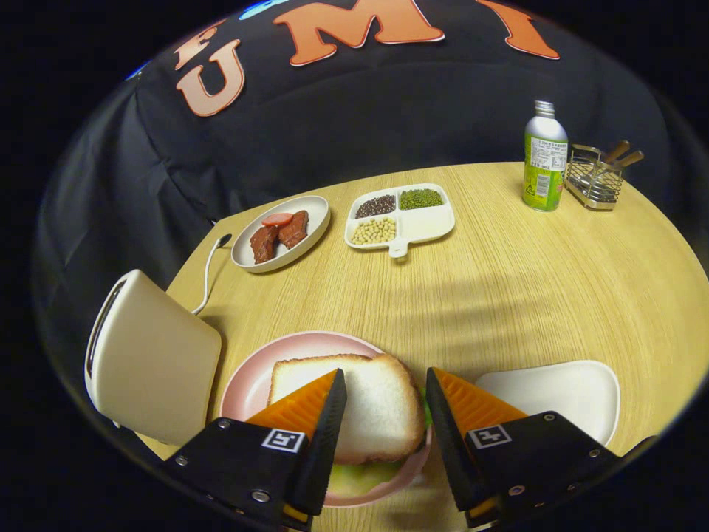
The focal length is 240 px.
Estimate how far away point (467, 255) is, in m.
0.281
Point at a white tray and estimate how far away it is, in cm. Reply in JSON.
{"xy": [427, 222], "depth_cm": 32.5}
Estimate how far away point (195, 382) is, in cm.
18.3
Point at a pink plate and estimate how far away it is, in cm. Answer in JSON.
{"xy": [244, 400], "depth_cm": 17.8}
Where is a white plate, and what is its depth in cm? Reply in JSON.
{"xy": [313, 204], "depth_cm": 44.0}
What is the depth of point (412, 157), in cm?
53.4
